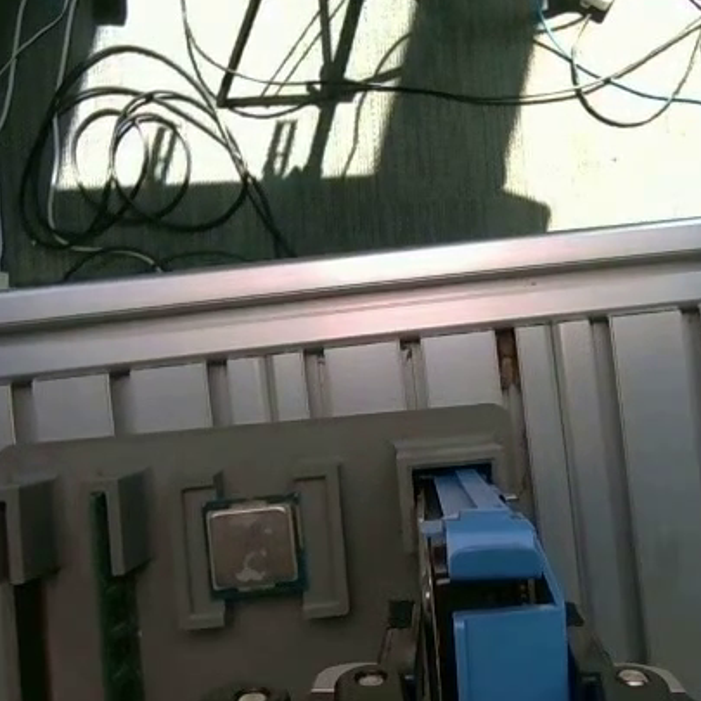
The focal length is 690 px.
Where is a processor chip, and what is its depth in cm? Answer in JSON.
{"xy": [251, 535], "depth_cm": 25.9}
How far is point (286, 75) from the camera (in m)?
1.134
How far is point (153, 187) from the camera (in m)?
1.120
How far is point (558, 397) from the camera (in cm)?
28.8
